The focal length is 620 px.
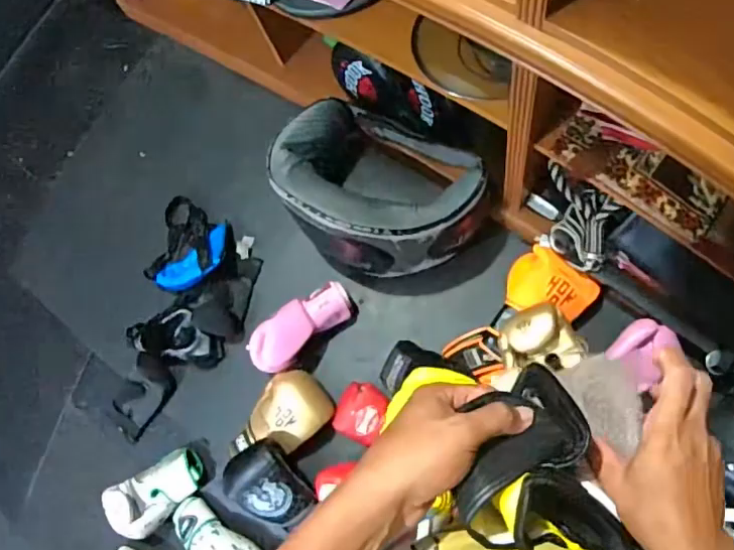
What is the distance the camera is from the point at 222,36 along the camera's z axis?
66.82 inches

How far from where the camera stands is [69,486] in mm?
1520

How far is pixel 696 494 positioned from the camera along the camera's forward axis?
34.4 cm

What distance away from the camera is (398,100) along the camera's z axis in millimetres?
1347

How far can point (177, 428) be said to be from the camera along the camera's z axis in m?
1.513

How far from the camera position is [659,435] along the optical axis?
36.2 centimetres

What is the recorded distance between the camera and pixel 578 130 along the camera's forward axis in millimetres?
974

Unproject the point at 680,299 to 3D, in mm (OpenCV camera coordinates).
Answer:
(642, 37, 1164)

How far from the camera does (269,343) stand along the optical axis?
1.330 metres

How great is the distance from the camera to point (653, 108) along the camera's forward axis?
636 millimetres
